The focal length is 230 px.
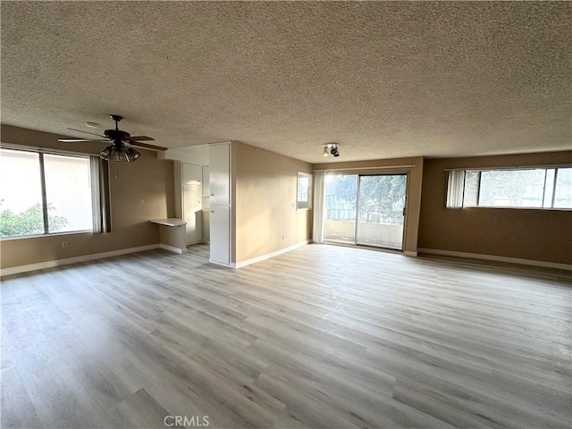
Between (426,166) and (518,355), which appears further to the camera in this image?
(426,166)

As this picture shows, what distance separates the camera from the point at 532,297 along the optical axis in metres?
3.20

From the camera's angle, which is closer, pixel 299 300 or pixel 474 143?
pixel 299 300

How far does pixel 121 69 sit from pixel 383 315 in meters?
3.48

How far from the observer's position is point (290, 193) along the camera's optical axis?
19.2 ft

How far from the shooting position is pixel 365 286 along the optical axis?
11.7 feet

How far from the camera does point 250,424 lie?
1.38m

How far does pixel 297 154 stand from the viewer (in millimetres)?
5301

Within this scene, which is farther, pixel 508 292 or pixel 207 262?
pixel 207 262

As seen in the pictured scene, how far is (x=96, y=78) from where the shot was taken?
6.42ft

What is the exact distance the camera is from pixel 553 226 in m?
4.61

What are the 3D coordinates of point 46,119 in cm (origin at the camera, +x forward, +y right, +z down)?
(317, -330, -131)

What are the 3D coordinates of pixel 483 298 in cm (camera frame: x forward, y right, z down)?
(312, 268, 115)

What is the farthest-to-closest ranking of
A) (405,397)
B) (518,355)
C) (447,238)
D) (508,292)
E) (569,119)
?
(447,238) > (508,292) > (569,119) > (518,355) > (405,397)

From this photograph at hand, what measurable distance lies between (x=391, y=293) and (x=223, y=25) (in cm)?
352

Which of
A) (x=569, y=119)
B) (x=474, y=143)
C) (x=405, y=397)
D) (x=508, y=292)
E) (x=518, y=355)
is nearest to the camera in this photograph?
(x=405, y=397)

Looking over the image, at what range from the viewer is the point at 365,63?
5.47 ft

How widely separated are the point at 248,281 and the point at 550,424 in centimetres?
319

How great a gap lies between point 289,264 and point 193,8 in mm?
4121

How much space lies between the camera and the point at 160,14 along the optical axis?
4.10 feet

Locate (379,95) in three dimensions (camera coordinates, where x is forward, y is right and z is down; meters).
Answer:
(2.17, 0.88, -1.13)

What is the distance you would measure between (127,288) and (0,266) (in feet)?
7.39

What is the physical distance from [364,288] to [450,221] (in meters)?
3.58
